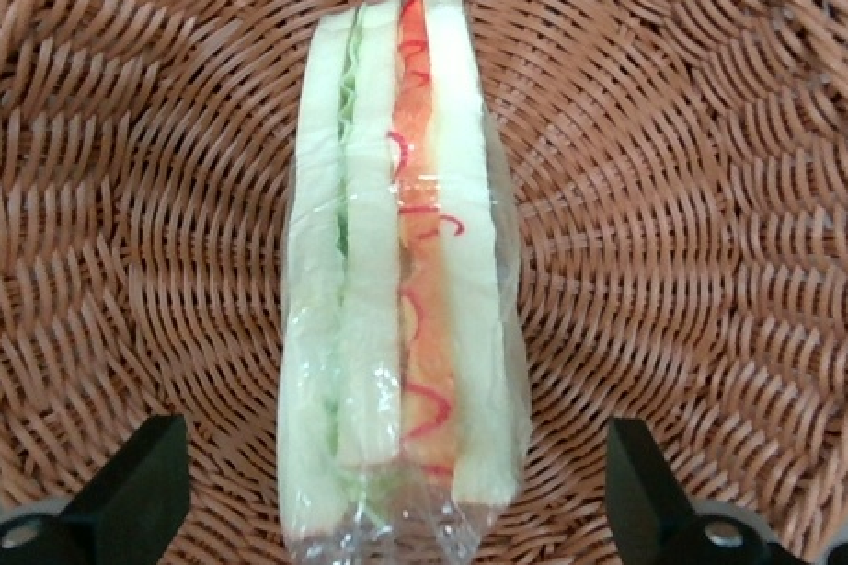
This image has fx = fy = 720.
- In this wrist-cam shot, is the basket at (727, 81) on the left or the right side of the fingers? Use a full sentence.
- The side of the gripper that the basket at (727, 81) is on is the right.
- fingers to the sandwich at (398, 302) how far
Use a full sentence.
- Right now, the sandwich at (398, 302) is 32 millimeters from the gripper tips.
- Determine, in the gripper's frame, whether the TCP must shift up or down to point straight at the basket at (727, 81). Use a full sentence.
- In the gripper frame, the vertical direction toward the basket at (727, 81) is up.
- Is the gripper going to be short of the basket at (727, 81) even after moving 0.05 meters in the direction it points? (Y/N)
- Y
